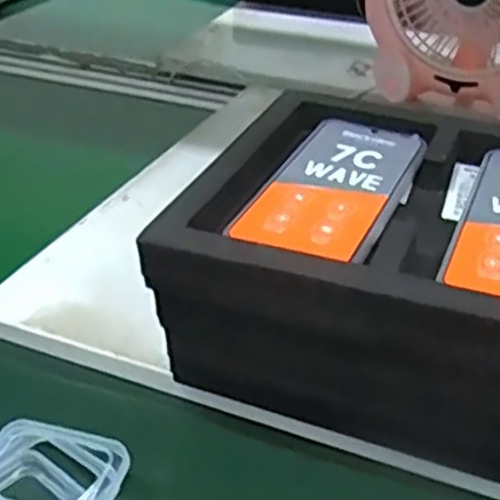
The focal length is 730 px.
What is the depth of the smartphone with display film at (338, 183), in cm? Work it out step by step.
Endpoints: (226, 234), (425, 143)
Actual span ≈ 13.7 cm
Span in the image = sqrt((425 - 226)^2 + (234 - 143)^2) = 219 px
Depth = focal length * actual span / span in the image = 730 * 13.7 / 219 = 45.7 cm
